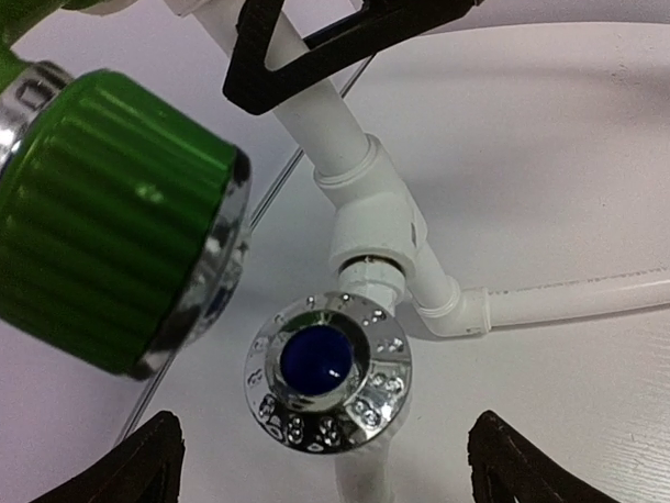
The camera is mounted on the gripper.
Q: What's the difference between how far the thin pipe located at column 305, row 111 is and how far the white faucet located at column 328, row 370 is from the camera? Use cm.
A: 5.5
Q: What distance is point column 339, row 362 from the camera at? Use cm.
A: 7.5
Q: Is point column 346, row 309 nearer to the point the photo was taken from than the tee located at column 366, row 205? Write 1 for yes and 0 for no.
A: 1
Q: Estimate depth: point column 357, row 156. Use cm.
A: 14.6
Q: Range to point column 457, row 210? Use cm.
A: 33.6
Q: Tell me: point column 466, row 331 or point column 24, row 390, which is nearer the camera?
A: point column 466, row 331
